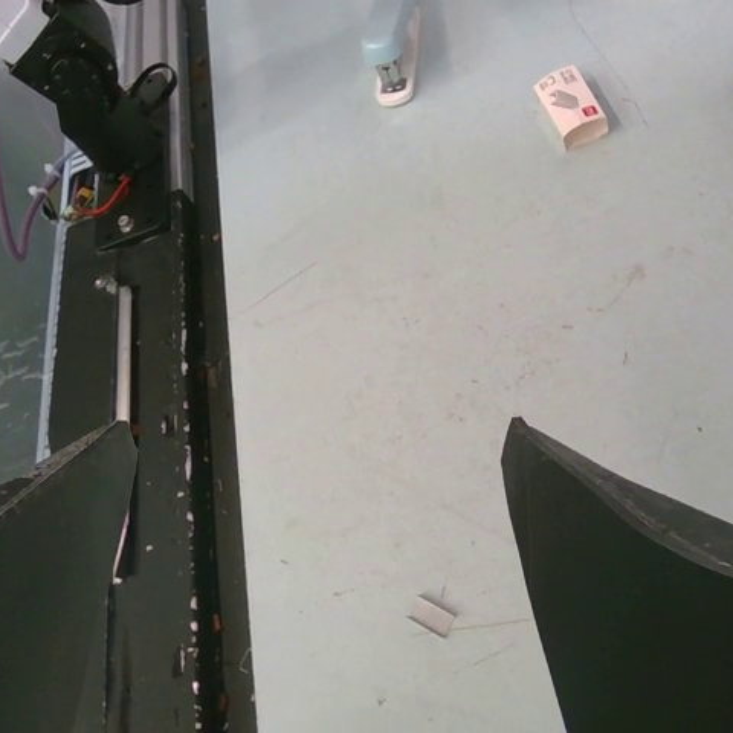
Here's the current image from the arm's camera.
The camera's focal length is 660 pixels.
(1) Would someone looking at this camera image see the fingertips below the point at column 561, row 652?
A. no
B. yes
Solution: A. no
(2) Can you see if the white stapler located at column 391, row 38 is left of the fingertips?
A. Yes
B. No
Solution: B. No
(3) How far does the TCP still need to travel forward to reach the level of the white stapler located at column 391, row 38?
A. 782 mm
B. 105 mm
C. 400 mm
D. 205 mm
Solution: C. 400 mm
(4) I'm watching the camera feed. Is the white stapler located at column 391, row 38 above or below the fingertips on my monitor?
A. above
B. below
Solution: A. above
